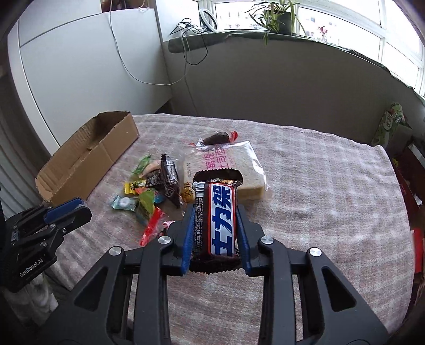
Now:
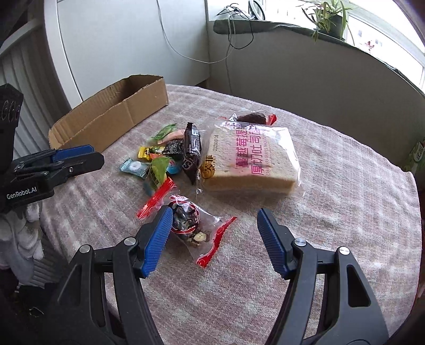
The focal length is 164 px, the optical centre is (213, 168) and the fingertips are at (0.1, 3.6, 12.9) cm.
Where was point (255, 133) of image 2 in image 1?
[221, 153]
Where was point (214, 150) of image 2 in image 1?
[189, 176]
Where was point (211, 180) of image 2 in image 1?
[192, 202]
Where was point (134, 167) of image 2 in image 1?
[123, 203]
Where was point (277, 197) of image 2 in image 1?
[251, 203]
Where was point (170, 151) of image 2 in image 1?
[152, 183]
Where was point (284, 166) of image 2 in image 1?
[251, 176]
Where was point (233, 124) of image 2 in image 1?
[200, 149]
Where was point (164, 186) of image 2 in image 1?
[155, 215]
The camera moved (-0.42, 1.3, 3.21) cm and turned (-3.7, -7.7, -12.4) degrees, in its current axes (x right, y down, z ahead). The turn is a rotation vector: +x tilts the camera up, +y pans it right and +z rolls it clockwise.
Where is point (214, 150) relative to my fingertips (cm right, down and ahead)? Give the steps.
Same point in image 1: (189, 176)
Lens distortion: small
Without the rotation = (189, 176) rotated by (3.7, 7.7, 12.4) degrees = (211, 163)
Disparity in y = 163 - 150 = 13 px
Pixels from centre = 163 - 168 = -5 px
Depth = (focal length × move down - pixels from centre × move ahead) / disparity = (164 × 1.3 - (-5) × 3.21) / 13 = (213.2 - (-16.05)) / 13 = 229.25 / 13 = 17.6 cm
Right of the camera = (x - centre x) × depth / focal length = (214 - 213) × 17.6 / 164 = 0.1 cm
Down from the camera = (y - centre y) × depth / focal length = (150 - 168) × 17.6 / 164 = -1.9 cm
From the fingertips = (right, down, depth) - fingertips = (0.1, -1.9, 17.6) - (0.1, 3.6, 12.9) = (0.0, -5.5, 4.7) cm
Would closing now pinch that exact spot? no
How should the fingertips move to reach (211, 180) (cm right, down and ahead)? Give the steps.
Same point in image 1: (192, 202)
Lens distortion: small
Without the rotation = (192, 202) rotated by (3.7, 7.7, 12.4) degrees = (209, 188)
Disparity in y = 188 - 180 = 8 px, too small to triangulate
Estimated depth ≈ 16.2 cm
Right of the camera = (x - centre x) × depth / focal length = (211 - 213) × 16.2 / 164 = -0.2 cm
Down from the camera = (y - centre y) × depth / focal length = (180 - 168) × 16.2 / 164 = 1.2 cm
From the fingertips = (right, down, depth) - fingertips = (-0.2, 1.2, 16.2) - (0.1, 3.6, 12.9) = (-0.3, -2.4, 3.3) cm
Would closing now pinch that exact spot? no
